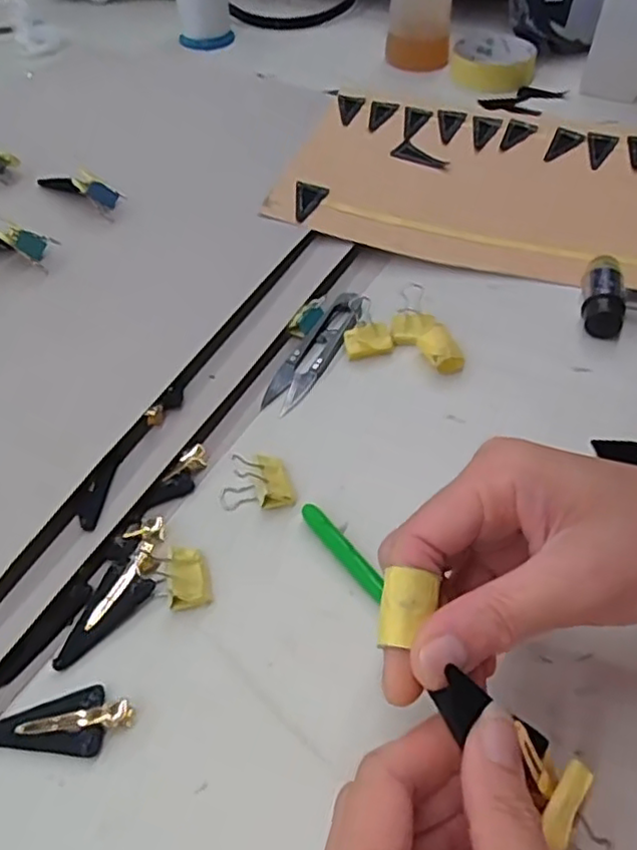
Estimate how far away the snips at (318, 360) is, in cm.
39.7
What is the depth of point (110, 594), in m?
0.289
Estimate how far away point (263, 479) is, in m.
0.318
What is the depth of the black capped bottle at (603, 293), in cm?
41.4
